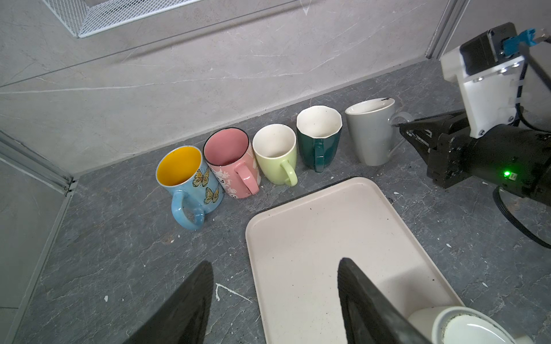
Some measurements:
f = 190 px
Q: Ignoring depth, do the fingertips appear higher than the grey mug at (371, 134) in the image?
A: No
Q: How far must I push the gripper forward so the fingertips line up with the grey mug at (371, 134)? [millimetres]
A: About 261mm
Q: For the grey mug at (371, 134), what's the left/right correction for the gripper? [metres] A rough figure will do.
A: 0.17m to the right
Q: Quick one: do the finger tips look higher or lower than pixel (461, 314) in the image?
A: Higher
